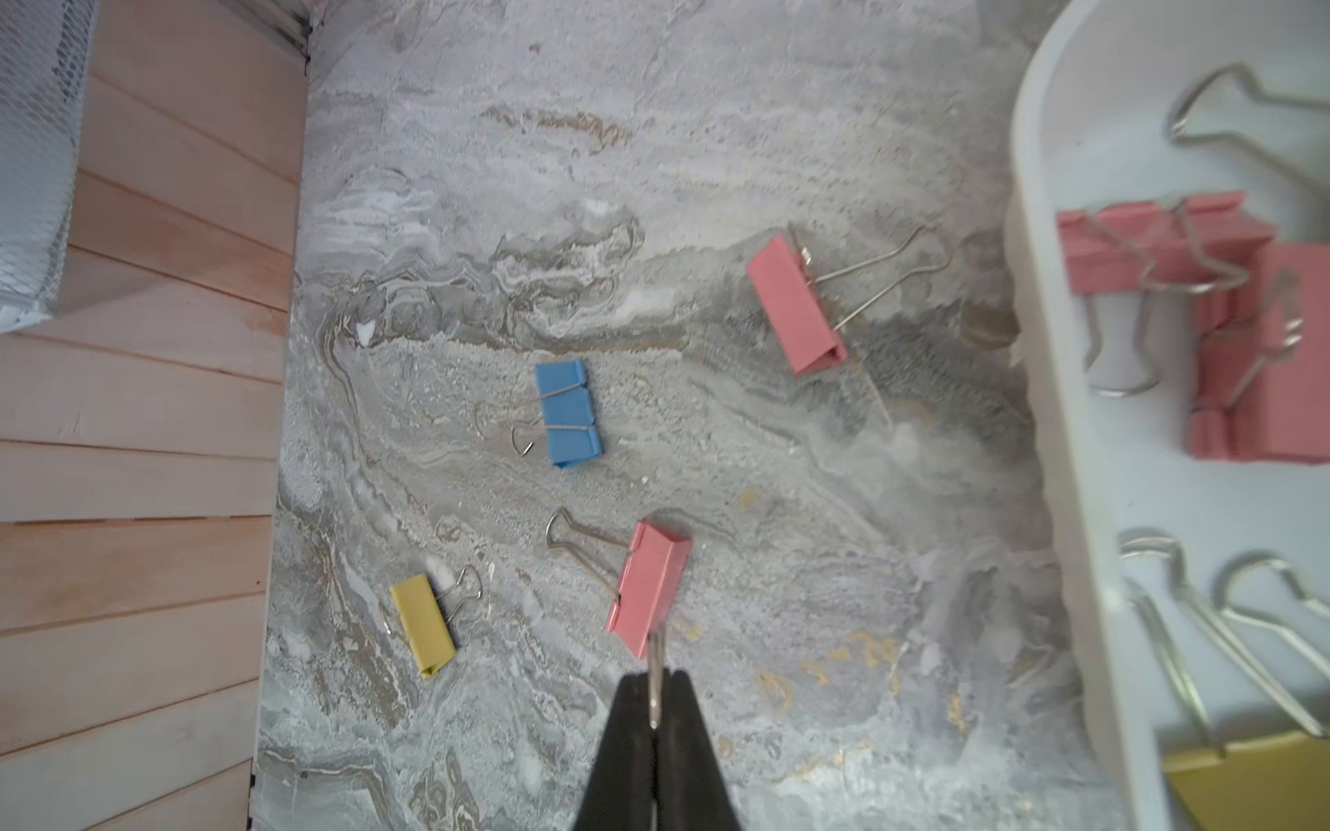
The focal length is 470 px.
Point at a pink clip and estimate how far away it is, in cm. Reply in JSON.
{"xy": [653, 566], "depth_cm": 20.4}
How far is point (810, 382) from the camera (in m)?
0.198
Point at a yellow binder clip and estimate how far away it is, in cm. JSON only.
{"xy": [413, 595], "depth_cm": 26.9}
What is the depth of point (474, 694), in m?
0.259
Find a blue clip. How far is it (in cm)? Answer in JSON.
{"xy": [561, 379], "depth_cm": 23.9}
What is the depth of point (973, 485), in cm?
17.0
